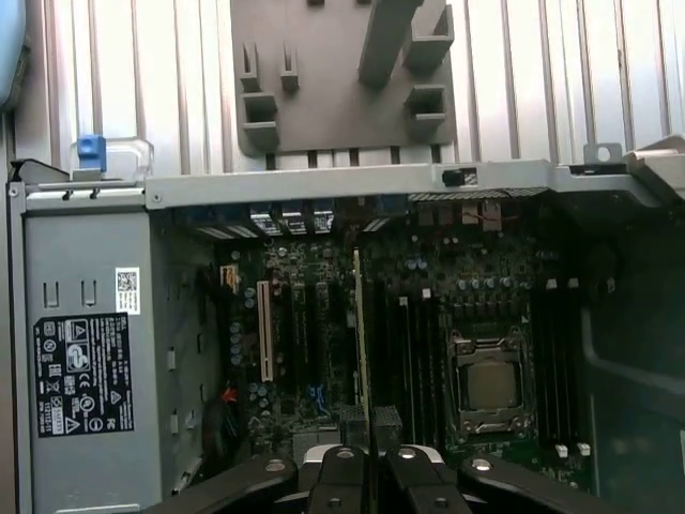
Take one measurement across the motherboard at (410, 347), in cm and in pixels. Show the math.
Real size ~ 32.3 cm
Edge pixels: (223, 353), (578, 343)
Apparent size = sqrt((578 - 223)**2 + (353 - 343)**2) = 355 px
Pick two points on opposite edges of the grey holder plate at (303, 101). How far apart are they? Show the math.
Real size ~ 20.3 cm
Edge pixels: (236, 77), (451, 72)
Apparent size = sqrt((451 - 236)**2 + (77 - 72)**2) = 215 px
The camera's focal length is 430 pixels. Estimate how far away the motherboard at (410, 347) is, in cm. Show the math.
Distance = focal length * real size / apparent size = 430 * 32.3 / 355 = 39.1 cm
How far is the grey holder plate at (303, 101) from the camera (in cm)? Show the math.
Distance = focal length * real size / apparent size = 430 * 20.3 / 215 = 40.6 cm
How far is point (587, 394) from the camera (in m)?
0.386
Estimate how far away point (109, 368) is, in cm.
22.8
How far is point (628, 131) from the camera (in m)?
0.419
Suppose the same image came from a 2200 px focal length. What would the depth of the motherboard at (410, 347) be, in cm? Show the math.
Distance = focal length * real size / apparent size = 2200 * 32.3 / 355 = 200.2 cm
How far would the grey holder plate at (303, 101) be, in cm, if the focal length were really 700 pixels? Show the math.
Distance = focal length * real size / apparent size = 700 * 20.3 / 215 = 66.1 cm
